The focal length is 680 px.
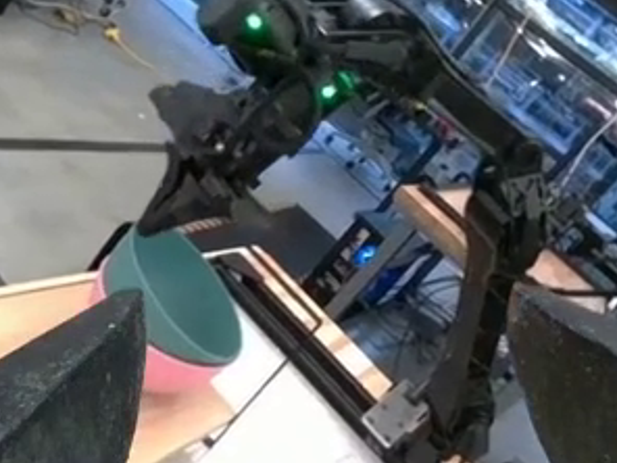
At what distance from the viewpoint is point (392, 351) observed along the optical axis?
9.412 ft

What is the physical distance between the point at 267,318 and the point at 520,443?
2.418 metres

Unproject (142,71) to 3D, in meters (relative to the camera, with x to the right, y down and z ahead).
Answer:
(-1.003, -0.962, 3.983)

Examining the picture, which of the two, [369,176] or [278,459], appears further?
[369,176]

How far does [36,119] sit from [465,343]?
7.986ft

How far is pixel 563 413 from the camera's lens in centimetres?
9.3

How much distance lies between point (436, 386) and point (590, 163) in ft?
11.887

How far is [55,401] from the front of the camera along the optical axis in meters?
0.070

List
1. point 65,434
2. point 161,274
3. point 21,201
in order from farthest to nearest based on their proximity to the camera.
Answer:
point 21,201 → point 161,274 → point 65,434

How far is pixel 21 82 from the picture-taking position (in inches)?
113.94

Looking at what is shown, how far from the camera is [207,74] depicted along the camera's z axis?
181.27 inches

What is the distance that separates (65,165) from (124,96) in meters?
0.995

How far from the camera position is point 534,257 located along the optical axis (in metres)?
0.682

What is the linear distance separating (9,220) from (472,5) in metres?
3.190

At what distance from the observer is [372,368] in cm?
103.9

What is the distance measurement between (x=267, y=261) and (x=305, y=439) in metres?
0.351

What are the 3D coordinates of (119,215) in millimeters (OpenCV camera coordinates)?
(-739, -62, 2599)

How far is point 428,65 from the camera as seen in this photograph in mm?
544

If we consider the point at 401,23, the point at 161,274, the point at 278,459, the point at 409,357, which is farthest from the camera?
the point at 409,357

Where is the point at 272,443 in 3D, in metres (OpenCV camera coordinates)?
(-0.042, 0.236, 0.763)

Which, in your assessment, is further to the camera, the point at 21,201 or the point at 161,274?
the point at 21,201

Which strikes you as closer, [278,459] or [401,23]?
[401,23]

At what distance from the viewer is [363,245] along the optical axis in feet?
9.847
